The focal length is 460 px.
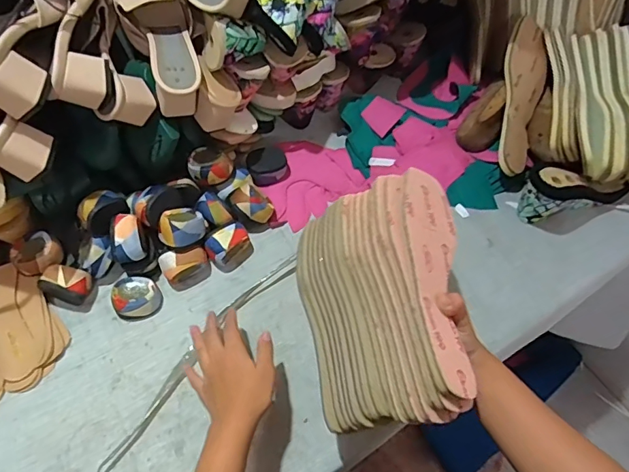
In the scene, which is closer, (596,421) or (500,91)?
(500,91)

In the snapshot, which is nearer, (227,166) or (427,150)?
(227,166)

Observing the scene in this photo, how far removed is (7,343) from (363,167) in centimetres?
56.0

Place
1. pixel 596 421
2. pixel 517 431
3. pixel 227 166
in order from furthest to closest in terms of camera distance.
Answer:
pixel 596 421 → pixel 227 166 → pixel 517 431

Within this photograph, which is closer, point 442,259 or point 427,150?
point 442,259

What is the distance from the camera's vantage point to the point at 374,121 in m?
0.76

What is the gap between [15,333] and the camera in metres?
0.57

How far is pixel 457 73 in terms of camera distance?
80.8cm

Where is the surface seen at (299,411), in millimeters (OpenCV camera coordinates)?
(-20, 210, 552)

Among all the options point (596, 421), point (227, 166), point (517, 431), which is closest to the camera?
point (517, 431)

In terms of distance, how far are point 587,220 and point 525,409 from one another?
0.40 meters

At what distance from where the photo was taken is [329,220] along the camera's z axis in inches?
20.03

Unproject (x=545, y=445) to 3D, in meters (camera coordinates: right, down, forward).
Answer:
(0.194, 0.177, 0.406)

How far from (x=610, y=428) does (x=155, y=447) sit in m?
1.30

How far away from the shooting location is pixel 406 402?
402 millimetres

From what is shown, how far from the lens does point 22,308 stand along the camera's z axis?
0.58 meters

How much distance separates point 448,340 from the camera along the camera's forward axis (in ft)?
1.34

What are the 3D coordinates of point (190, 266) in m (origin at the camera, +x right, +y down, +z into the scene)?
(-0.167, 0.041, 0.606)

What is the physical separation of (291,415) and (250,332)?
4.59 inches

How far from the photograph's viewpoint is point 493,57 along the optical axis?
79.7 centimetres

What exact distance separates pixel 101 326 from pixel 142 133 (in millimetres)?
263

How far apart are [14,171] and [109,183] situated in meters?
0.15

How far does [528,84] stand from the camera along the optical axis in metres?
0.72
